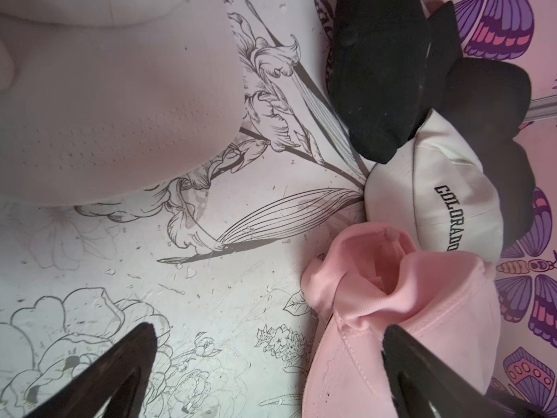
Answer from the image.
Prompt: After flipping this image so left swaps with right, is the cream baseball cap at (431, 193) on the right or left? Format: JSON
Response: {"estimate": "left"}

Prompt: If a portrait-mode effect kept the foreground crisp and blurred the background, which of the pink cap at (438, 305) or the cream baseball cap at (431, 193) would end up blurrier? Format: JSON
Response: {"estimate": "the cream baseball cap"}

Prompt: Does the left side of the frame lie nearer to the cream baseball cap at (431, 193) than the right side does? Format: JSON
Response: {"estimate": "no"}

